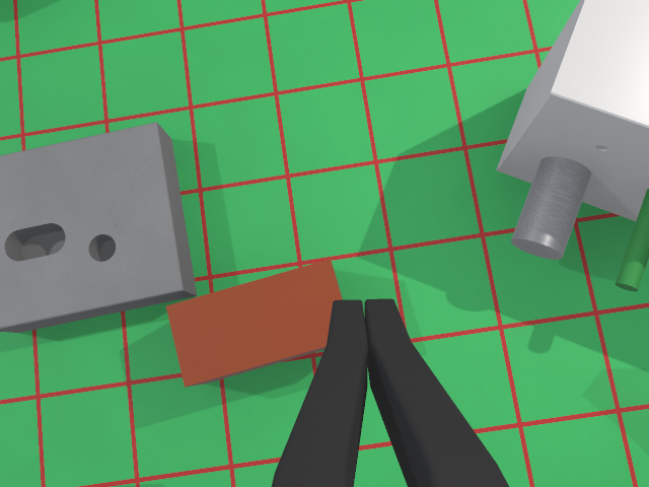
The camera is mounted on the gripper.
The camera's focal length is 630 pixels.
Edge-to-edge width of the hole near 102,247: 12 millimetres
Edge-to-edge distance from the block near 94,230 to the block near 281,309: 6 millimetres
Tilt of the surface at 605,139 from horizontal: 89°
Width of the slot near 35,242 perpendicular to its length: 14 millimetres
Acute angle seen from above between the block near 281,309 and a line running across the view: 16°
